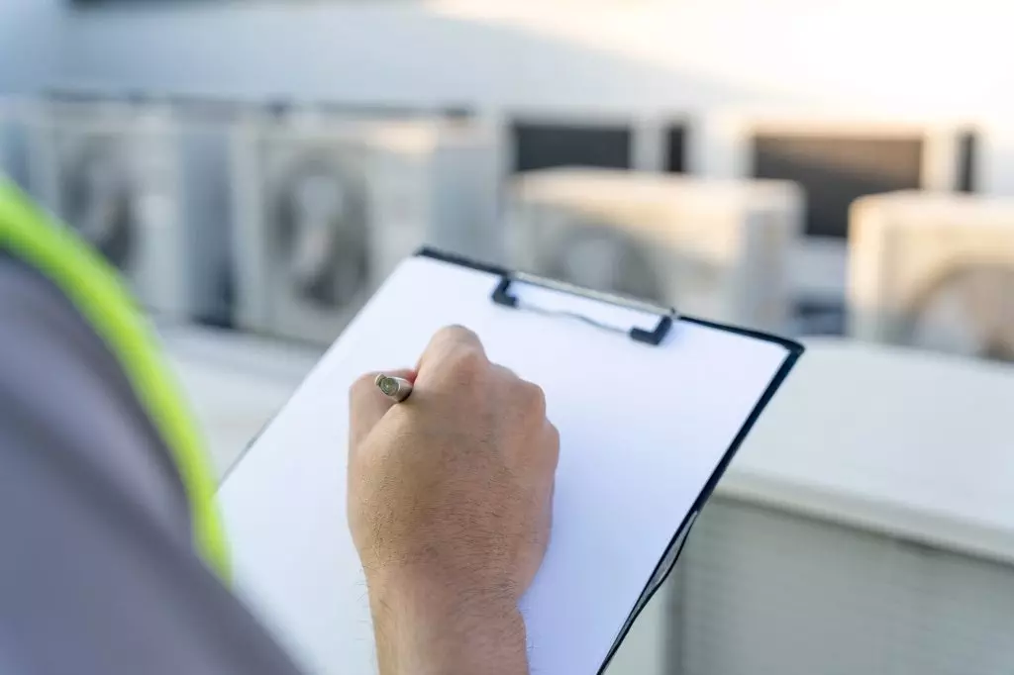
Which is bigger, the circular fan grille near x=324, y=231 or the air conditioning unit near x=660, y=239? The air conditioning unit.
